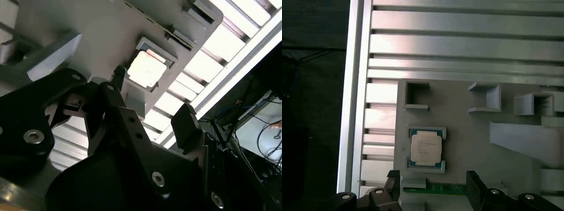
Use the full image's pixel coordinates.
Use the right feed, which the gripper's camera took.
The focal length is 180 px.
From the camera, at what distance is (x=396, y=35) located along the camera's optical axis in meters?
0.254

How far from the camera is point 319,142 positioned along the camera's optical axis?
1.092 meters

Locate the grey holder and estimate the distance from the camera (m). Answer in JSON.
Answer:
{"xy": [443, 132], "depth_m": 0.230}

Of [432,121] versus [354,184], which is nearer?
[432,121]

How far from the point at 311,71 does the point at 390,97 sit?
113.6 cm

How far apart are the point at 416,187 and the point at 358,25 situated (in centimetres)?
25.0

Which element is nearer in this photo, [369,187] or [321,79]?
[369,187]

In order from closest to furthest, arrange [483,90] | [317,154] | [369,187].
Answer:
1. [483,90]
2. [369,187]
3. [317,154]

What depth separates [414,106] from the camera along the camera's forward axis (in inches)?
8.40

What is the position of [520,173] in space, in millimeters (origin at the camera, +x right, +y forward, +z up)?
(132, 233, -89)

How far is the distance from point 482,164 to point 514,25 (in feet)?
0.665

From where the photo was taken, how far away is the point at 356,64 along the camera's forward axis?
10.09 inches

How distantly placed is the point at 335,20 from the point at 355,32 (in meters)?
1.119

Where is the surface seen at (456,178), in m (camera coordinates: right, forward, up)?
(0.048, 0.237, -0.097)

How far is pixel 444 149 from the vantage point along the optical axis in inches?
9.40

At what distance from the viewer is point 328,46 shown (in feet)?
3.747

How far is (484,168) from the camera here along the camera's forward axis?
235 millimetres

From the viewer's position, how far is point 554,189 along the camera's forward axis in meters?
0.234
